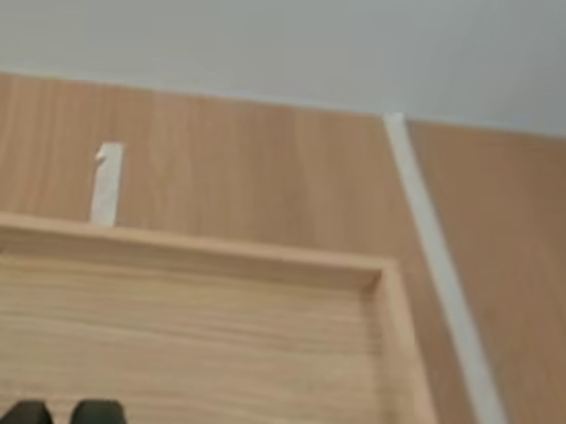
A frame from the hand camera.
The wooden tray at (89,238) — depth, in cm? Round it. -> 33 cm
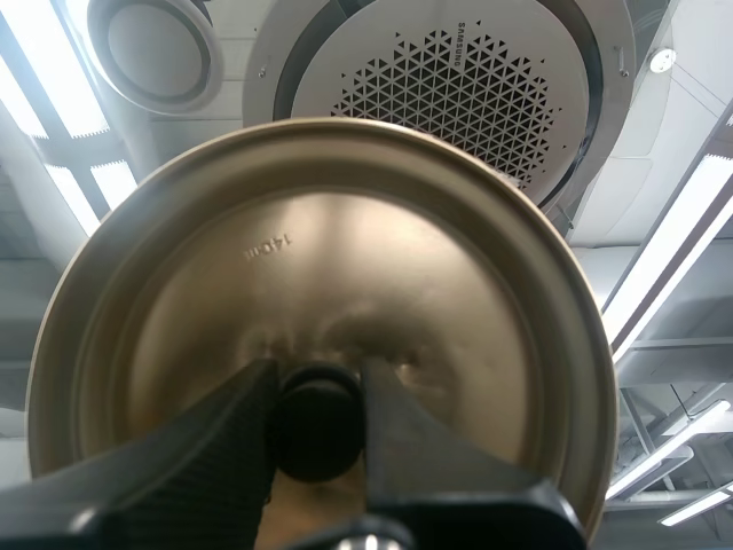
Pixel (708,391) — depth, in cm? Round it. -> 286 cm
